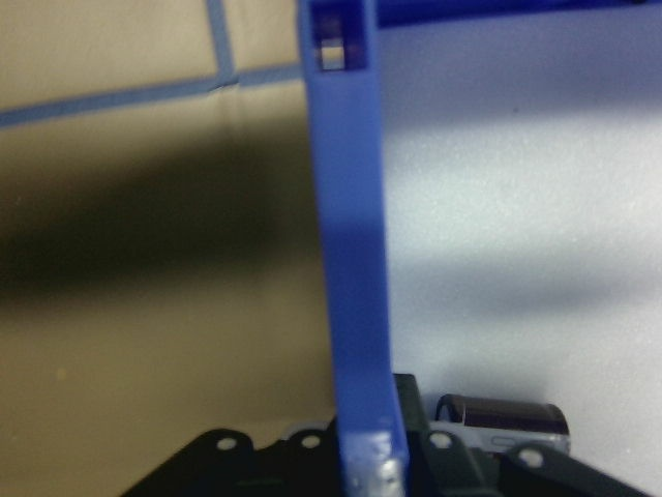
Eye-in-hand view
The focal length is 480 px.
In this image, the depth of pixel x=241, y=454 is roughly 107 millimeters.
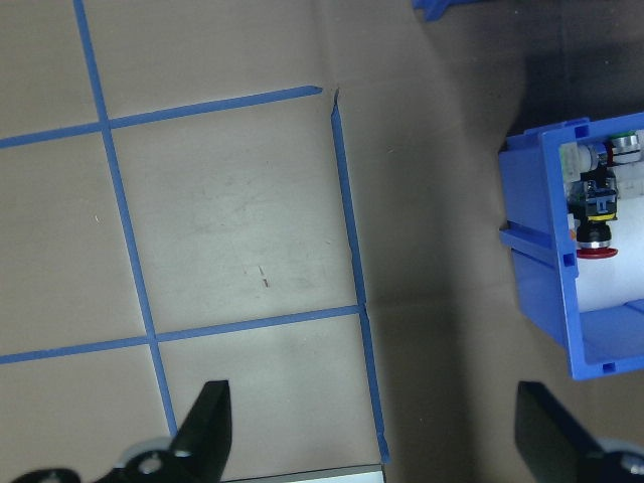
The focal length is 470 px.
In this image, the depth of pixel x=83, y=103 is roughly 483 millimeters.
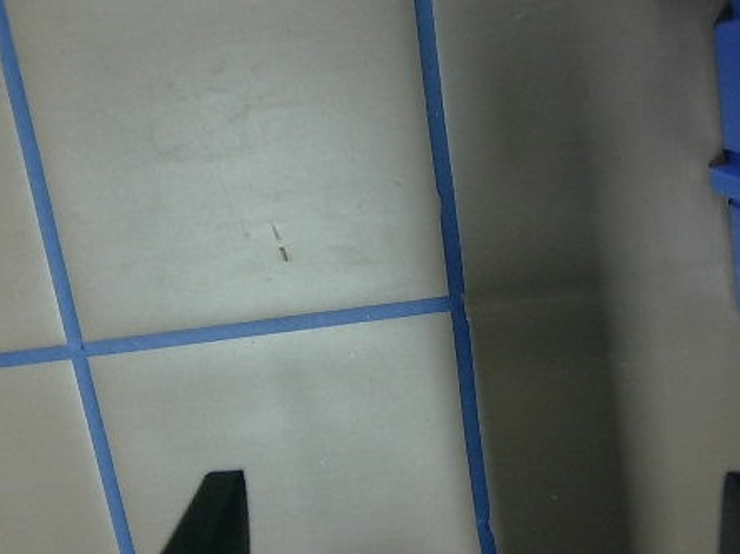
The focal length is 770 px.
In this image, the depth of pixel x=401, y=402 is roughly 493 millimeters.
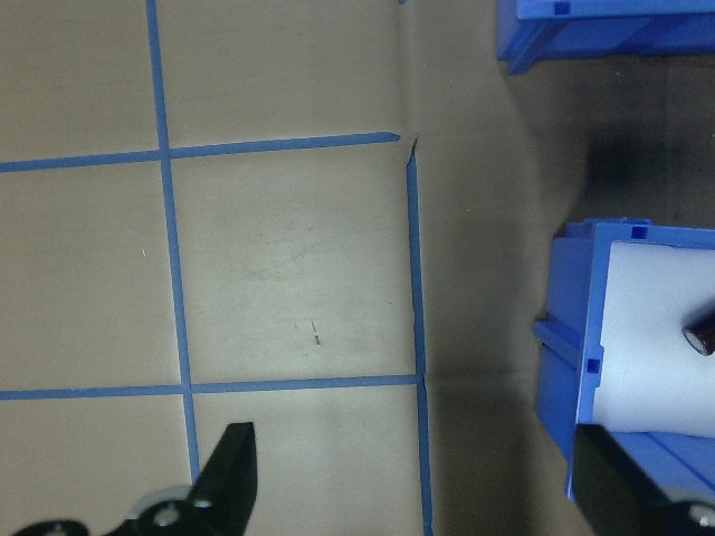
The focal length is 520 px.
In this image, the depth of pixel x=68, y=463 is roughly 547 millimeters.
